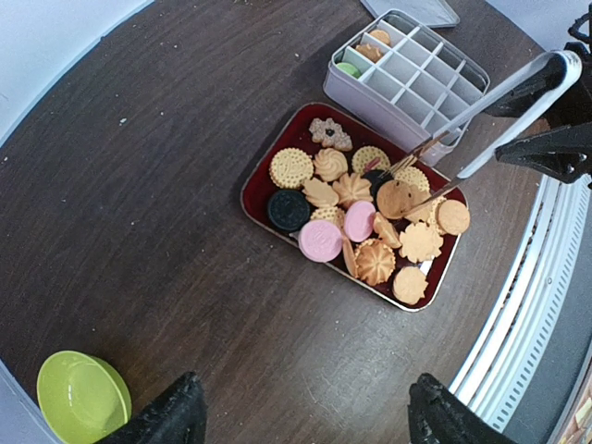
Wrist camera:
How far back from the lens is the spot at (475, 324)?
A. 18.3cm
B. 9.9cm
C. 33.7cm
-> C.
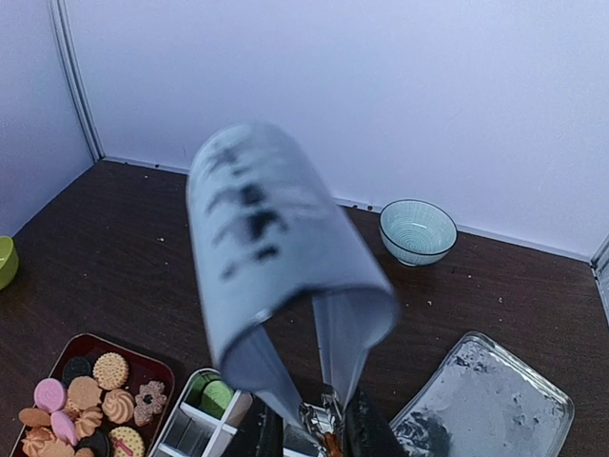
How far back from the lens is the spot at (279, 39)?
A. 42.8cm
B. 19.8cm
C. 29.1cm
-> A.
